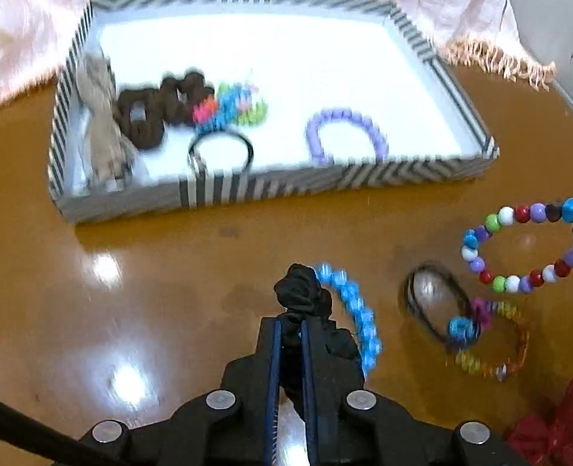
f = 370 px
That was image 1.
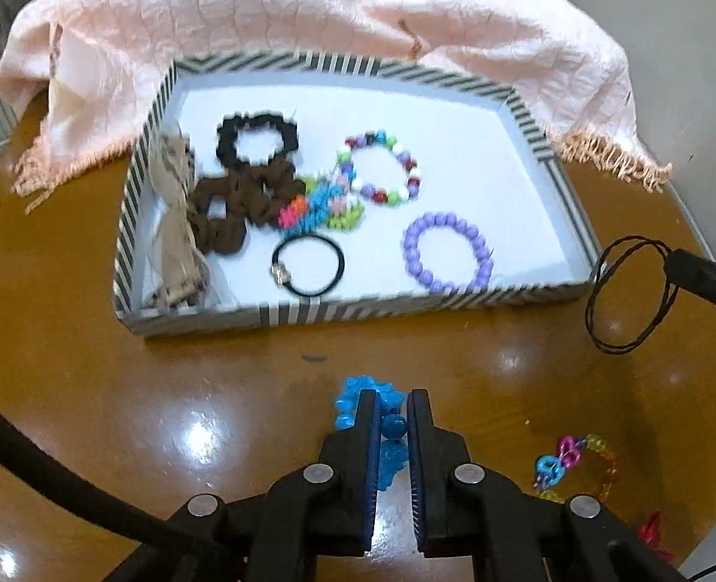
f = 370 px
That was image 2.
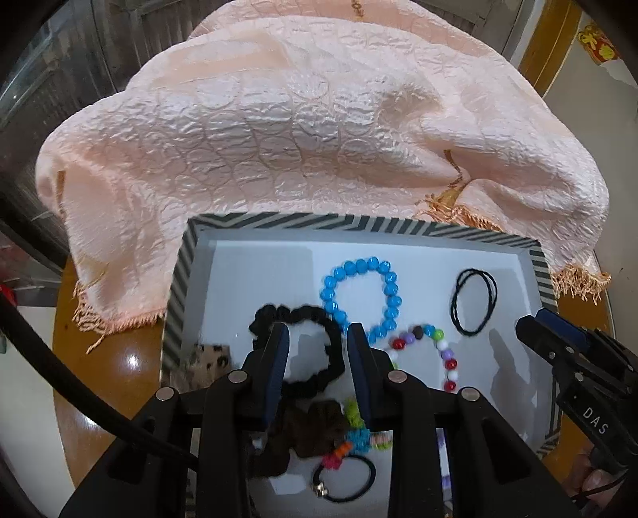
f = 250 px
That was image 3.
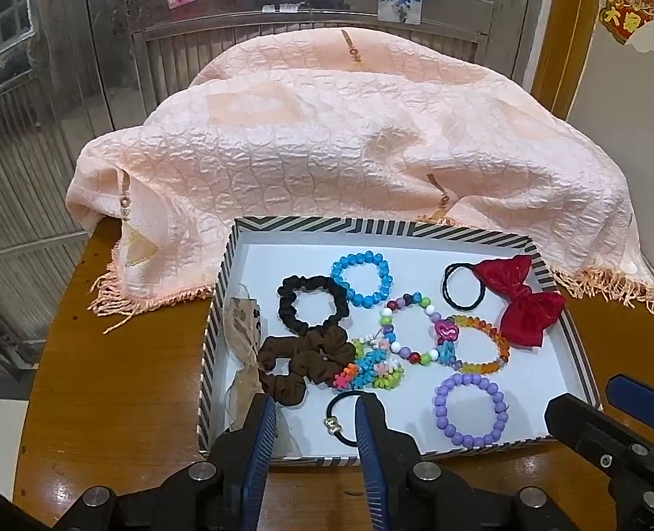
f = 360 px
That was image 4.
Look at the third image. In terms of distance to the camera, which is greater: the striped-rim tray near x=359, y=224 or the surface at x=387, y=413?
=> the striped-rim tray near x=359, y=224
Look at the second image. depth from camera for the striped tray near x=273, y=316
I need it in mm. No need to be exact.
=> 190 millimetres
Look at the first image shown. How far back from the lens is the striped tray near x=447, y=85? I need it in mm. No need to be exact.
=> 304 millimetres
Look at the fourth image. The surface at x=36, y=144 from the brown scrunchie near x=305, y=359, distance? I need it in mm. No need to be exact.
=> 742 millimetres
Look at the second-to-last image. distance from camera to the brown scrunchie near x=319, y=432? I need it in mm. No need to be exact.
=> 123 millimetres
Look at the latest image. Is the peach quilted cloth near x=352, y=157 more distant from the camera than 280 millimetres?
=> yes
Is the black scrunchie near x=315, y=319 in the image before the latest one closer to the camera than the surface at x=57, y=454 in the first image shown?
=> no
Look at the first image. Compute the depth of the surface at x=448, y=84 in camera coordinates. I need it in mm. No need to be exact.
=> 303 millimetres
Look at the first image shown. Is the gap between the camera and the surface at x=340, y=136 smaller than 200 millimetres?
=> no
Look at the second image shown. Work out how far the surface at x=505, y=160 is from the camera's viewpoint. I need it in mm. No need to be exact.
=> 317 millimetres
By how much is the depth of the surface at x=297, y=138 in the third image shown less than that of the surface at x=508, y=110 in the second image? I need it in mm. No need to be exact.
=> 192 millimetres
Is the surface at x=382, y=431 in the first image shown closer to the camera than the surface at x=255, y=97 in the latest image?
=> yes
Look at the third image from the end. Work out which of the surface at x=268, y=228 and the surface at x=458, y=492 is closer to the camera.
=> the surface at x=458, y=492
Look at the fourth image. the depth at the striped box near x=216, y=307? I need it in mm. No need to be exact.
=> 274 millimetres
